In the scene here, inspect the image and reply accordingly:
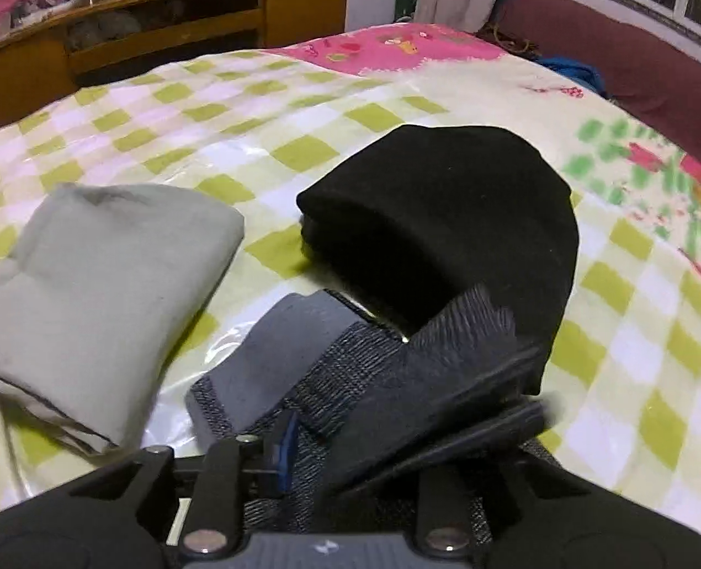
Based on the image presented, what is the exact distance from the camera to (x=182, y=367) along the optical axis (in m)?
0.231

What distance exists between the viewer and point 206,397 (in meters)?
0.195

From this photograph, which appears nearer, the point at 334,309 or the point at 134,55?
the point at 334,309

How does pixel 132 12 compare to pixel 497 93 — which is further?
pixel 132 12

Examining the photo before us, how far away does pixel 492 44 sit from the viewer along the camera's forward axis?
1025 millimetres

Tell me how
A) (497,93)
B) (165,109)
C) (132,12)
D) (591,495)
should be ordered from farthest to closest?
(132,12)
(497,93)
(165,109)
(591,495)

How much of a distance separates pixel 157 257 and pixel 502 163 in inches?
10.72

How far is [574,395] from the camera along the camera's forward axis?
255 mm

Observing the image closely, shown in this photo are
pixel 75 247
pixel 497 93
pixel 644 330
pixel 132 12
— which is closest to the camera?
pixel 75 247

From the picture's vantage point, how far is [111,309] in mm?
221

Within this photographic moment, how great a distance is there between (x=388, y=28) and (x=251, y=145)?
783 millimetres

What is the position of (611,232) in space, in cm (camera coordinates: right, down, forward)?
(29.9, -6.6, 40.1)

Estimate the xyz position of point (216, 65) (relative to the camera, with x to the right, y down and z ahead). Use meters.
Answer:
(-0.228, -0.396, 0.630)

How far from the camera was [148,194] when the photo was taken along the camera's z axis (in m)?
0.295

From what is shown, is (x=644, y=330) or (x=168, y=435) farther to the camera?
(x=644, y=330)

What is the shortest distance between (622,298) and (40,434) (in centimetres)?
47.6

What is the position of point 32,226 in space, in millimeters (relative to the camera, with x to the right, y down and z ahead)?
(-253, -54, 256)

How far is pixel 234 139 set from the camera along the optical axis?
0.426 metres

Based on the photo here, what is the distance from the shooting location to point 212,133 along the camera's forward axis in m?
0.437

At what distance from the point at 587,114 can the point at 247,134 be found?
2.289ft

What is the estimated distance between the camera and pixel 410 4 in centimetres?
179.1

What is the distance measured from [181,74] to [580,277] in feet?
2.151

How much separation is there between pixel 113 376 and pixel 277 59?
2.186 feet
